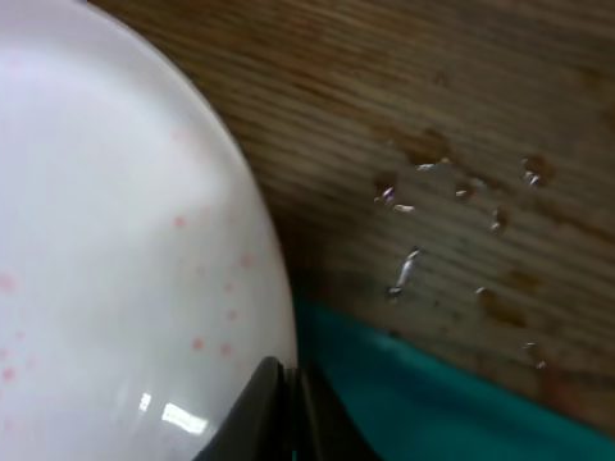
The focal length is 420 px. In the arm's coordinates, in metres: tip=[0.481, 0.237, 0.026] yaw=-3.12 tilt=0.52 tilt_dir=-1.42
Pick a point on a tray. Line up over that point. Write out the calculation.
Tray: at (433, 397)
Where the gripper would land: (295, 353)
Gap right in the picture ≈ 0.040 m
Gap up in the picture ≈ -0.011 m
Picture right, in the arm's axes = (cos(yaw), sin(yaw)) = (cos(-3.12), sin(-3.12)) = (-1.000, -0.022)
Picture up, in the arm's axes = (-sin(yaw), cos(yaw)) = (0.022, -1.000)
Move = gap right * picture right + gap up * picture up = 0.040 * (-1.000, -0.022) + (-0.011) * (0.022, -1.000) = (-0.040, 0.010) m
Goal = tip + move = (0.481, 0.237) + (-0.040, 0.010) = (0.441, 0.247) m
Length of the move = sqrt((-0.040)^2 + 0.010^2) = 0.041 m
Lined up before moving (within 0.02 m)? 0.041 >= 0.02, so no
